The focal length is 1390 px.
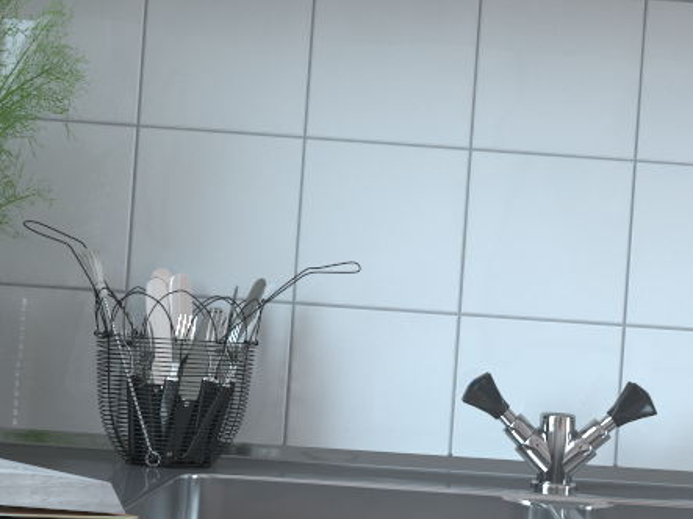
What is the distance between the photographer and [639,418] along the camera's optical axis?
1.41 metres

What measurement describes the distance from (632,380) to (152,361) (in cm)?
53

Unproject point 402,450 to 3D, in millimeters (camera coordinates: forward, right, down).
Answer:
(1550, 63, 215)

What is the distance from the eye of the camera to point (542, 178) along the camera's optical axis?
156 centimetres

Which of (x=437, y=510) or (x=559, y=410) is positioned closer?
(x=437, y=510)

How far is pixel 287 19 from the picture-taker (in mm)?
1580

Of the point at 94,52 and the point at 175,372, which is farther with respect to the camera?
the point at 94,52

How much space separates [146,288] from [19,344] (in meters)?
0.15

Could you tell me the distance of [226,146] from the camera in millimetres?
1576

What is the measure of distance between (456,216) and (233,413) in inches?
13.5

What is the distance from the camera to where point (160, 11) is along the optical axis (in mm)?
1587

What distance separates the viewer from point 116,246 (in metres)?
1.58

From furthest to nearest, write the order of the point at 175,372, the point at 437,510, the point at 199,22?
the point at 199,22 > the point at 175,372 > the point at 437,510

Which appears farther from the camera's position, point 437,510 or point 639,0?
point 639,0

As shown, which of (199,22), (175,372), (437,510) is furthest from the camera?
(199,22)

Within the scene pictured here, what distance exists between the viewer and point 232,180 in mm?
1574

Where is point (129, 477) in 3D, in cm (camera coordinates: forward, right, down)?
(131, -20, 21)

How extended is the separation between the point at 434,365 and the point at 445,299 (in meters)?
0.07

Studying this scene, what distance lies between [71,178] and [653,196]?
653 mm

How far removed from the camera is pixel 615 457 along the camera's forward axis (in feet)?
5.05

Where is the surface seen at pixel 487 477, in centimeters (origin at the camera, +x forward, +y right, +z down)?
(149, 15, 24)

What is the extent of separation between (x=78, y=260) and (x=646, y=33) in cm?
67

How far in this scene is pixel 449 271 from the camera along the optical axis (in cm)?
156
